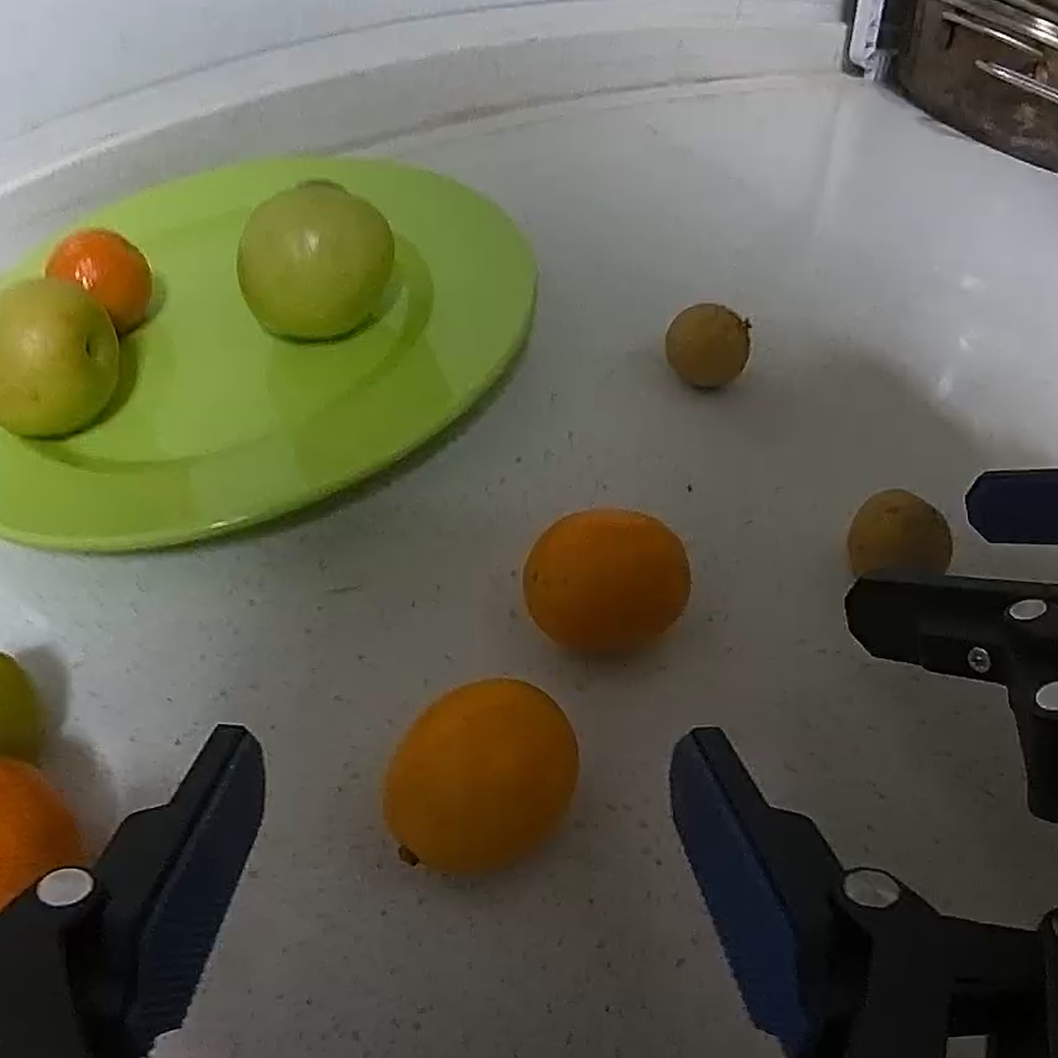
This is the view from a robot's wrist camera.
Operator: Which direction, right or left, would you tug the green plate seen at (230, 426) to get it nearer the middle of the image?
Robot: Right
Operator: Suppose the image were accidentally flipped horizontally. Would the orange seen at (485, 772) then show up to the right or left of the small tan fruit seen at (705, 337)?
Robot: Right
Operator: If you scatter-plot the objects' pixel coordinates on matplotlib's default y-up axes without inverting them, which of the green fruit seen at (313, 264) or the orange seen at (485, 772) is plotted higher?
Robot: The orange
Operator: Suppose the green fruit seen at (313, 264) is rotated so it points at the orange seen at (485, 772). Does it then point right or left in the camera's view?
Robot: Right
Operator: If the ratio of the length of the small tan fruit seen at (705, 337) to the length of the green fruit seen at (313, 264) were reported as less than 1, would that be an error?
Robot: No
Operator: Which way, left or right in the image, would the small tan fruit seen at (705, 337) be shoved if the green fruit seen at (313, 264) were pushed straight into it?
Robot: Right
